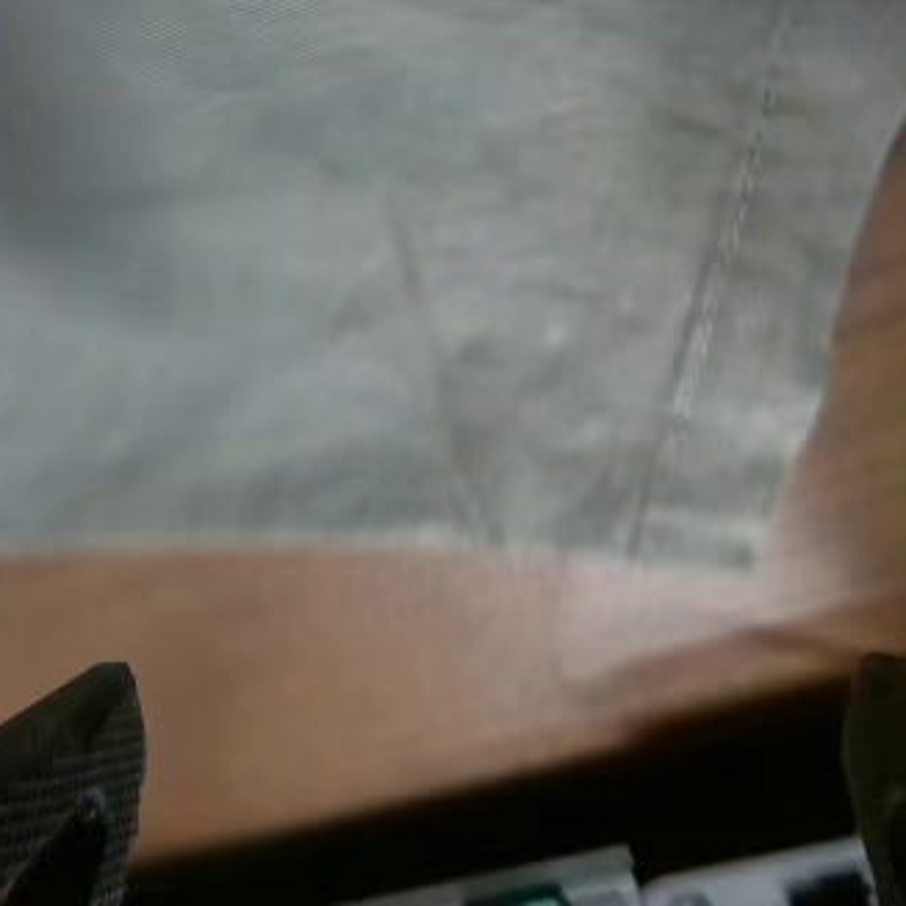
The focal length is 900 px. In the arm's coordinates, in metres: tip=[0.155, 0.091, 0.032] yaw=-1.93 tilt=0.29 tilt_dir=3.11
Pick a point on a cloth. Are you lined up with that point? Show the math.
Cloth: pixel (178, 225)
Where the gripper would land: (458, 442)
Offset right in the image ≈ -0.032 m
Offset up in the image ≈ 0.036 m
Image right, in the arm's axes = (cos(yaw), sin(yaw)) = (cos(-1.93), sin(-1.93)) = (-0.352, -0.936)
Image up, in the arm's axes = (-sin(yaw), cos(yaw)) = (0.936, -0.352)
Move = offset right * image right + offset up * image up = -0.032 * (-0.352, -0.936) + 0.036 * (0.936, -0.352) = (0.045, 0.017) m
Goal = tip + move = (0.155, 0.091) + (0.045, 0.017) = (0.200, 0.108) m
Length of the move = sqrt(0.045^2 + 0.017^2) = 0.048 m
Lined up (within 0.02 m)? 0.048 >= 0.02, so no
